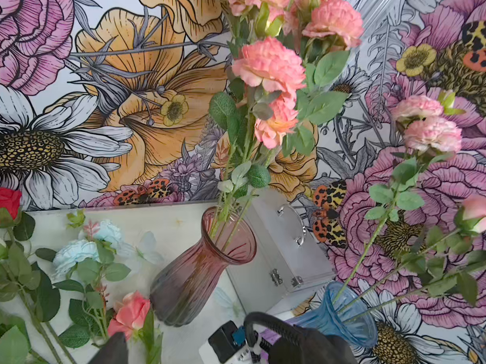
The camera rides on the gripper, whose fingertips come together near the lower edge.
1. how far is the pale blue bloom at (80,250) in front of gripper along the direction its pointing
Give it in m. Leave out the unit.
0.287
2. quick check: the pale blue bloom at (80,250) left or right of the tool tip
left
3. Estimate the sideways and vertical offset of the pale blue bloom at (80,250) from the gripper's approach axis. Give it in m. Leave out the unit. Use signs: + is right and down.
(-0.224, 0.181)
